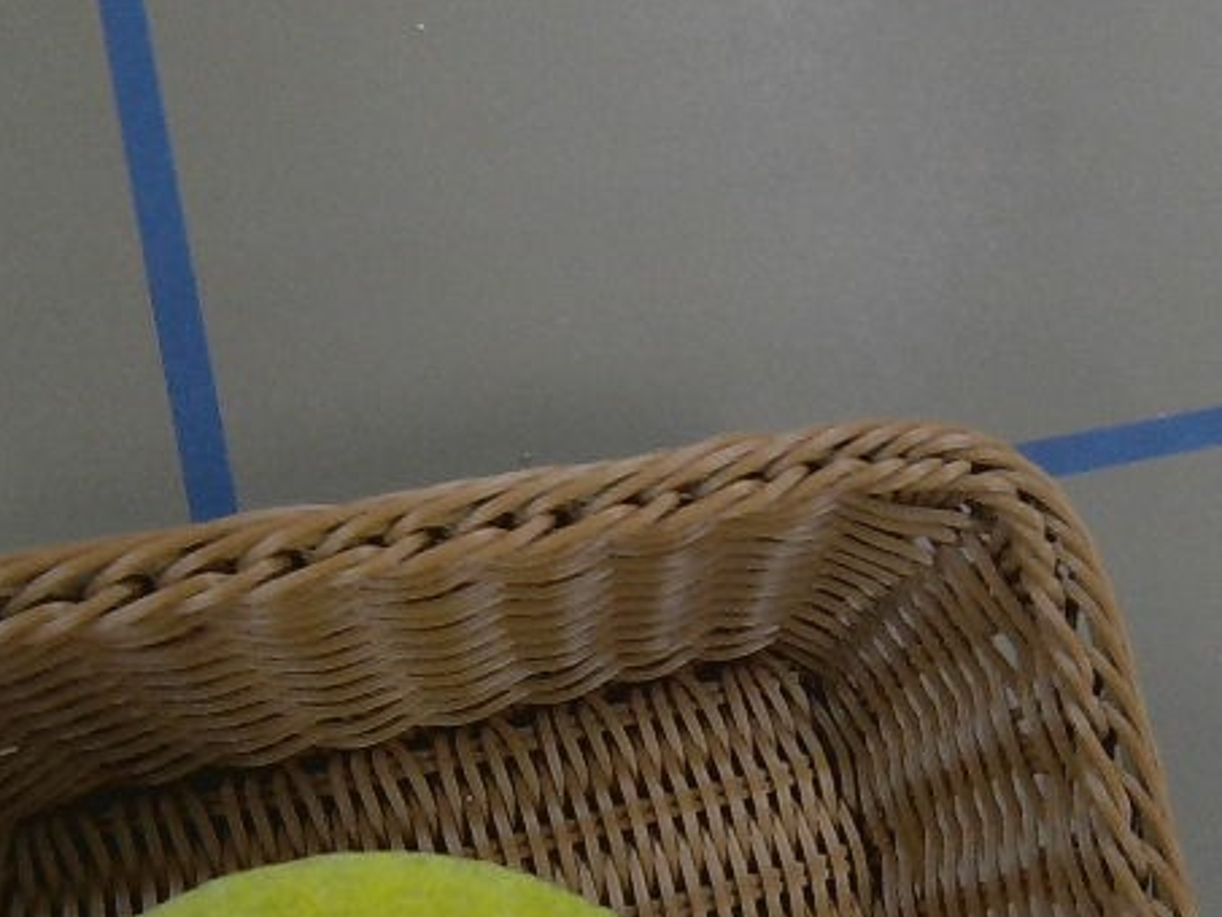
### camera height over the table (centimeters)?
28.5 cm

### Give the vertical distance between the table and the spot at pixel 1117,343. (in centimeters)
0.0 cm

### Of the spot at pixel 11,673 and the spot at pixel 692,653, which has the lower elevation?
The spot at pixel 692,653

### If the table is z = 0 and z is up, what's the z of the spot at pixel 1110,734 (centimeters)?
7.0 cm

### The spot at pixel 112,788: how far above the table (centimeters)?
1.6 cm

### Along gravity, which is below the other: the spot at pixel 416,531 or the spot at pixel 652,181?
The spot at pixel 652,181

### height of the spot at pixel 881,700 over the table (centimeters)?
2.6 cm

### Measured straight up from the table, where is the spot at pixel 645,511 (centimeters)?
6.8 cm

